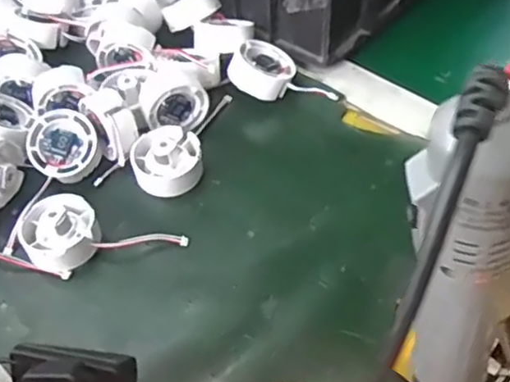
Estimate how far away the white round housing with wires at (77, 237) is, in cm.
46.3
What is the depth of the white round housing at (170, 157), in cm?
50.9
